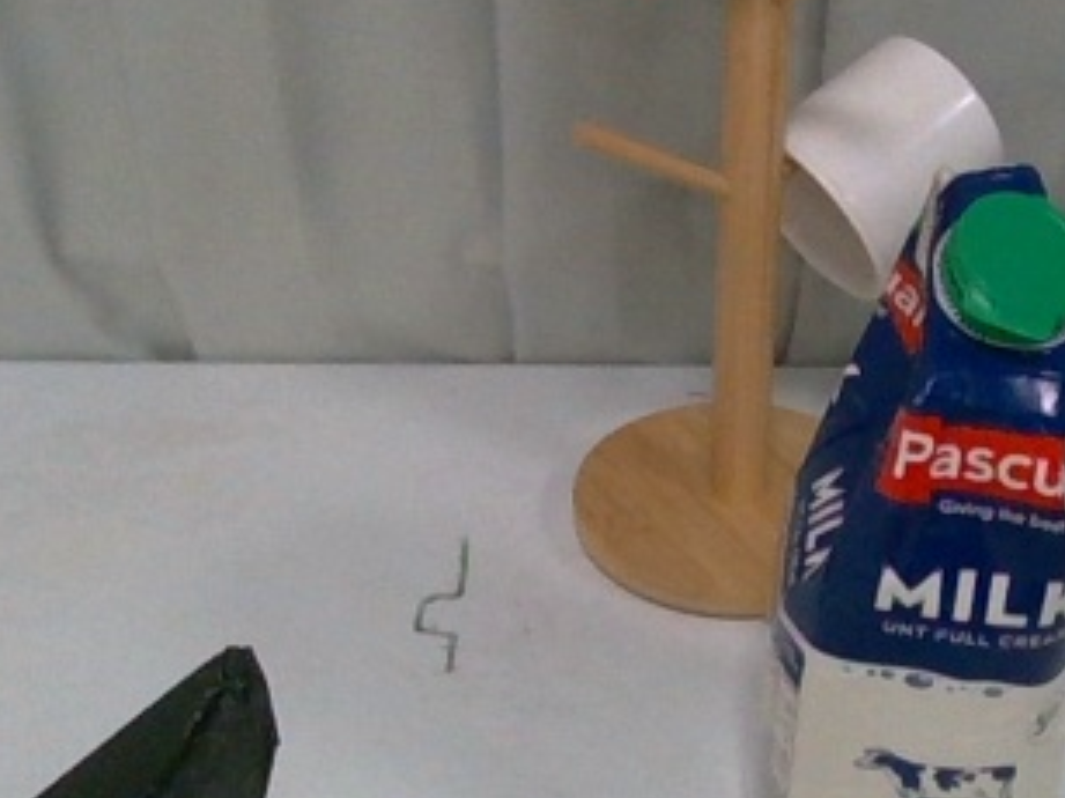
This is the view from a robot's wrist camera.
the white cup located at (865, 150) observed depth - 46.1 centimeters
